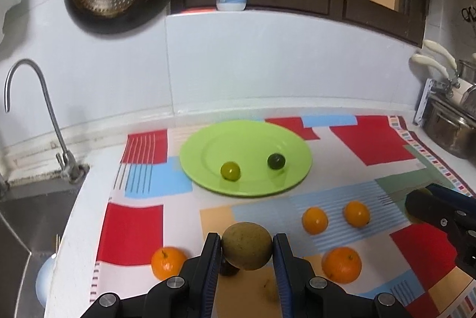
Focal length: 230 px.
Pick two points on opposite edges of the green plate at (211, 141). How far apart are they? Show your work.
True size ≈ 21.5 cm
Edge pixels: (179, 158), (312, 158)
Size in pixels = 312 − 179 = 133 px
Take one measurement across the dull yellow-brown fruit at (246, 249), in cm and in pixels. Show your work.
True size ≈ 2.6 cm
Edge pixels: (246, 222), (246, 270)
Size in pixels = 270 − 222 = 48 px
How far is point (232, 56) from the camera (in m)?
0.394
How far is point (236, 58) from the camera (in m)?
0.399
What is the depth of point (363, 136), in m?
0.476
